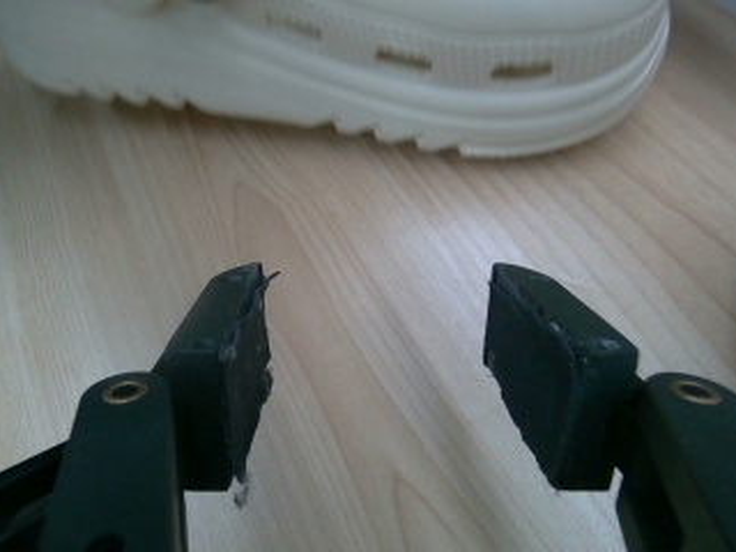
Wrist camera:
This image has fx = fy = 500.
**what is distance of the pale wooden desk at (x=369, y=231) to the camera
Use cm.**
18.6 cm.

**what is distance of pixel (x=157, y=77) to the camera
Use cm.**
19.7 cm.

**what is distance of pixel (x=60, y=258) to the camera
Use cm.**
20.3 cm.

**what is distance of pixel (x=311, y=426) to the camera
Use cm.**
16.0 cm.

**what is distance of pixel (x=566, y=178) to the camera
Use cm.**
18.3 cm.

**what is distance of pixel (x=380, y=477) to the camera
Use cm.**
15.2 cm.

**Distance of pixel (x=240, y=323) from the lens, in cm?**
7.7 cm.

